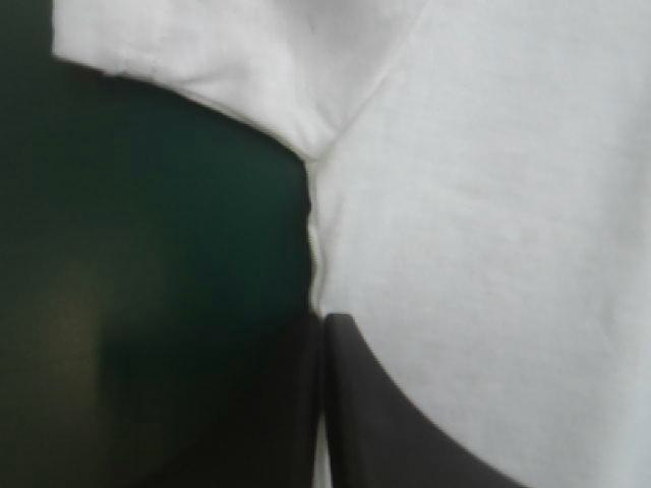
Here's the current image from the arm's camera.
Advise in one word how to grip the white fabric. Gently
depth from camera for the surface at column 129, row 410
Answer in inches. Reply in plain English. Measured from the camera, the surface at column 129, row 410 is 4.7 in away.
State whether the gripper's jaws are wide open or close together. close together
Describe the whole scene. A white garment that looks like a T-shirt lies on a dark green surface, with its sleeve sticking out toward the upper left. The dark tips of the gripper are at the bottom, by the garment's side edge.
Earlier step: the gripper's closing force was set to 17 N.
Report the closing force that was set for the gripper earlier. The closing force was set to 17 N.
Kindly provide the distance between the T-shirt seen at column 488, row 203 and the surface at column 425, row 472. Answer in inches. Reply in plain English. The real-world distance between the T-shirt seen at column 488, row 203 and the surface at column 425, row 472 is approximately 3.2 in.
